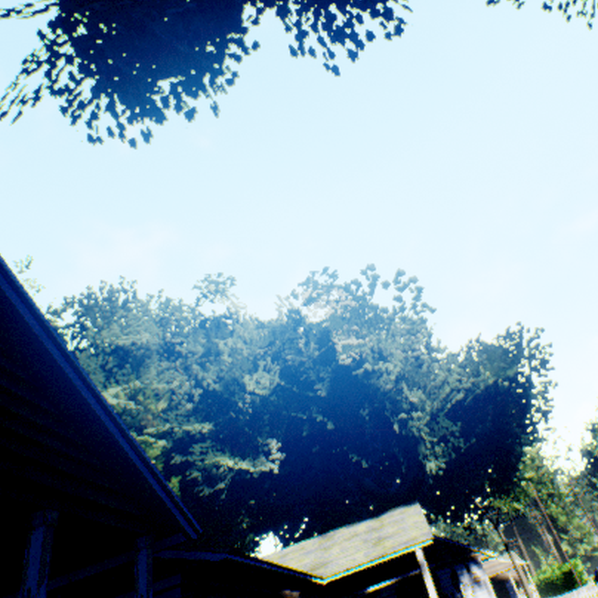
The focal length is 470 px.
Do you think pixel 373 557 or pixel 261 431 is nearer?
pixel 373 557

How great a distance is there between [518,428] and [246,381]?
53.4ft

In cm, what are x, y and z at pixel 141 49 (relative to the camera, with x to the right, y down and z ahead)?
(-307, -491, 899)

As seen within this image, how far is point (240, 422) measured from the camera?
89.5ft

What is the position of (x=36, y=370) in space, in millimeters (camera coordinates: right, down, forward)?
(-3341, 859, 6666)

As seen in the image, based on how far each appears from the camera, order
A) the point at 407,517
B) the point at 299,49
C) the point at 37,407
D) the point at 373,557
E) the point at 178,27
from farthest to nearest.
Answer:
the point at 407,517 → the point at 373,557 → the point at 178,27 → the point at 299,49 → the point at 37,407

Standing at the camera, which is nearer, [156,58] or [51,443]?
[51,443]

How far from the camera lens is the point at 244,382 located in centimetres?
2801

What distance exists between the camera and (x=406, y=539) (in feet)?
64.6

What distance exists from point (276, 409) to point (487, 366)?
13.0 meters

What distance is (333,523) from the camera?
31.2m

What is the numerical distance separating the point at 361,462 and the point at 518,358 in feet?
33.2

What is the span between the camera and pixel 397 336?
29853 mm

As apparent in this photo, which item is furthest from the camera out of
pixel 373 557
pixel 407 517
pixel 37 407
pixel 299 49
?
pixel 407 517

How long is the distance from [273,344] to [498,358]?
14276mm

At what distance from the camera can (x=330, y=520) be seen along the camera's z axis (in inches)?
1310

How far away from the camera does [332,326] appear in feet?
96.2

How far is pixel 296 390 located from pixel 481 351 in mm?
10709

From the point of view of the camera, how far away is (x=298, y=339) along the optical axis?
1142 inches

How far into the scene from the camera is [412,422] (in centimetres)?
2601

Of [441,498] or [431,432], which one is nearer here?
[431,432]

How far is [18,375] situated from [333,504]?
25655 mm

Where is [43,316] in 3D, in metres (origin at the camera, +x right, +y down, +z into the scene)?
(-3.11, 0.15, 6.26)
